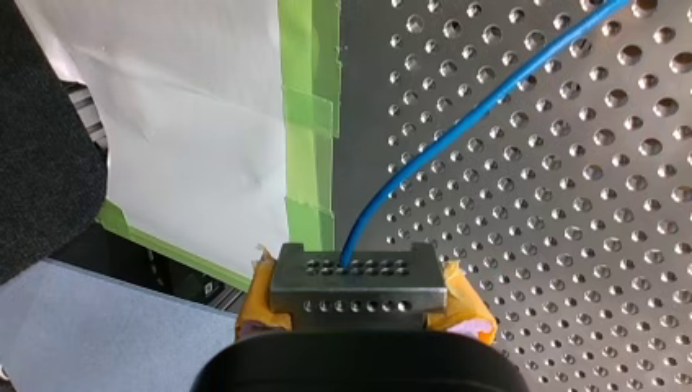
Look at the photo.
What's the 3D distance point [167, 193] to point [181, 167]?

5.0 cm

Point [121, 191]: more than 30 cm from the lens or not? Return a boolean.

True

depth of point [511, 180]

27.6 cm

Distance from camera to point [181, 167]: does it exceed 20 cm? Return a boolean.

True

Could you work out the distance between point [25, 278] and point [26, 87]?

22.8 cm

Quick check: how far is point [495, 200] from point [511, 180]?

1.6 cm

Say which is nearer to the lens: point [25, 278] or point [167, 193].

Point [167, 193]

